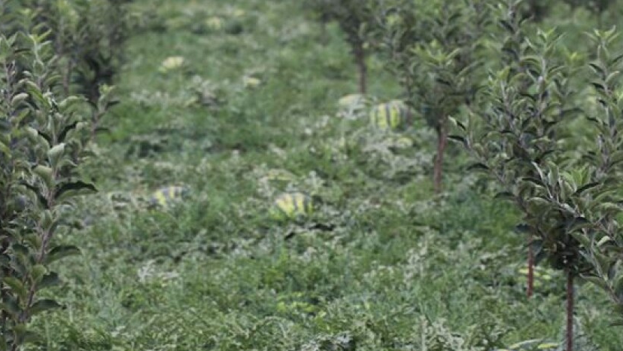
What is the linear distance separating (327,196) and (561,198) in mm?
7240

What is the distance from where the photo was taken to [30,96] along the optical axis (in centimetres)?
1401

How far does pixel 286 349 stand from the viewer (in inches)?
436

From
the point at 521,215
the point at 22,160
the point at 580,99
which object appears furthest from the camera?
the point at 580,99

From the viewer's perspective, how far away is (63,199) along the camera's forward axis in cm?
916

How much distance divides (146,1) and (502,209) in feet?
77.0

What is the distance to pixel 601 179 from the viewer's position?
10.7 metres

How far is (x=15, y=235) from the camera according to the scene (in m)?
9.08

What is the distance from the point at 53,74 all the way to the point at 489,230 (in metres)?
5.89

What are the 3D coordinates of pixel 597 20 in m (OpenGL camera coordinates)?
(4.84, 2.62, -32.70)

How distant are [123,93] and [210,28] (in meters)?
8.82

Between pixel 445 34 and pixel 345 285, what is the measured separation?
4.29m

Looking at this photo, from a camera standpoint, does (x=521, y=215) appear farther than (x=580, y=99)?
No

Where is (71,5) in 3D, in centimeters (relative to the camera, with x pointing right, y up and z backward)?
(-274, 194, -2186)

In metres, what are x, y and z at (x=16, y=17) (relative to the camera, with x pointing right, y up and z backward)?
(-2.67, 1.42, -17.27)

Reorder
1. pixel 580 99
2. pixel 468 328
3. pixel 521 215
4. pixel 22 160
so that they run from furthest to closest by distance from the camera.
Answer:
pixel 580 99, pixel 521 215, pixel 468 328, pixel 22 160

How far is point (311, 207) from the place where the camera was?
16.6 m

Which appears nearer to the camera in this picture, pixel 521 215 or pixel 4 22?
pixel 521 215

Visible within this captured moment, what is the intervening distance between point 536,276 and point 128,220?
385cm

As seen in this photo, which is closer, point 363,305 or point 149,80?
point 363,305

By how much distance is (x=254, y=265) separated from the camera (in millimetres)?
14139

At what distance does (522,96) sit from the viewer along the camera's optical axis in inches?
493

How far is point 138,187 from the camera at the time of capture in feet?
60.8
